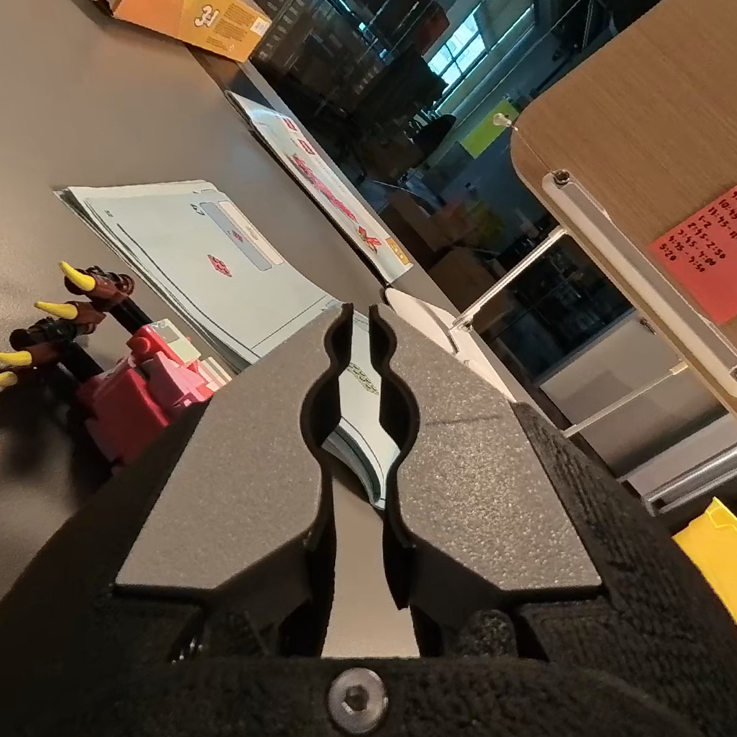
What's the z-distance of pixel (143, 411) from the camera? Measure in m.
0.139 metres
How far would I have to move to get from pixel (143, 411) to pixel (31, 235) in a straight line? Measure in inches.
3.9 inches
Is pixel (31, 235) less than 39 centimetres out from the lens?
yes
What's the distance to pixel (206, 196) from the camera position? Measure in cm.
30.5 centimetres
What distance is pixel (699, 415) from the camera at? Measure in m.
3.730 metres
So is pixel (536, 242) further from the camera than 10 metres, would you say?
no
